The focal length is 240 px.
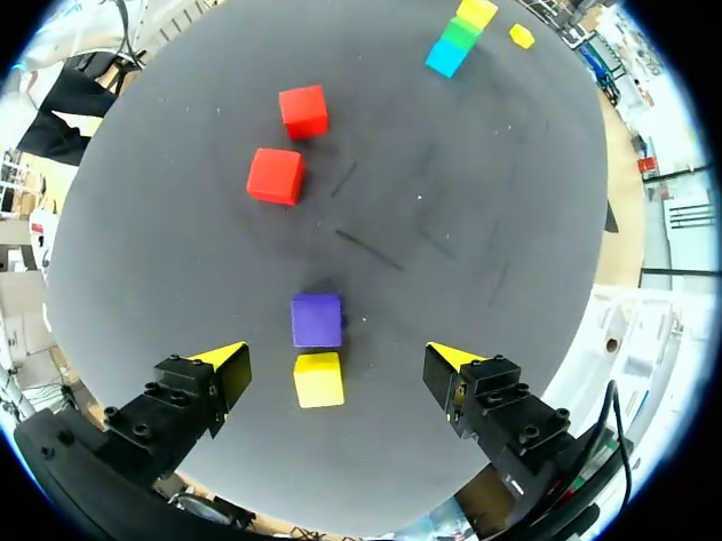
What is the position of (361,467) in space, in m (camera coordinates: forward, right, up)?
(0.188, 0.004, -0.204)

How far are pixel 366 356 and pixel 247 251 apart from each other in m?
0.121

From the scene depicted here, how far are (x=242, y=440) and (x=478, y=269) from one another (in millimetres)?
272

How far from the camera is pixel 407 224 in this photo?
0.592 ft

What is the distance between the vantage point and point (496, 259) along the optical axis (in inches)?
7.60

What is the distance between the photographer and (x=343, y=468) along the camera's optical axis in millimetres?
186

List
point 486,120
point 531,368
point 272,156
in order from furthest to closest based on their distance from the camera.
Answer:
point 531,368 → point 486,120 → point 272,156

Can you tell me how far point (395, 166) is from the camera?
0.177 m

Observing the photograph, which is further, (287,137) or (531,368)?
(531,368)

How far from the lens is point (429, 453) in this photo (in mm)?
198

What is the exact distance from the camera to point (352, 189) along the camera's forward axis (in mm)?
174

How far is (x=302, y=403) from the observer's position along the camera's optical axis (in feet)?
0.477

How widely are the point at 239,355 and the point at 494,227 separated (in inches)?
8.39

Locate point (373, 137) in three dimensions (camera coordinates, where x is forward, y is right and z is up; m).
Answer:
(0.174, 0.011, 0.106)

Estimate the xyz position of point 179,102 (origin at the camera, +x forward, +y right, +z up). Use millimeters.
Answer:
(145, -180, 169)

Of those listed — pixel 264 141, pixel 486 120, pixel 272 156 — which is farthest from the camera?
pixel 486 120

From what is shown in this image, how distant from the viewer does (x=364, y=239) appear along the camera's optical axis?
0.177m

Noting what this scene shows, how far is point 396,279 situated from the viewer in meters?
0.181

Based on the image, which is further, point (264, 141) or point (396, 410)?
point (396, 410)

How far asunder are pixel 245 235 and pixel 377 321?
11.9cm

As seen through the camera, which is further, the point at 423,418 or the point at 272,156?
the point at 423,418

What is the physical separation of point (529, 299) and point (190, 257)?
0.312 meters

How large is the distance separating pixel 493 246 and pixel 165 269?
11.25 inches
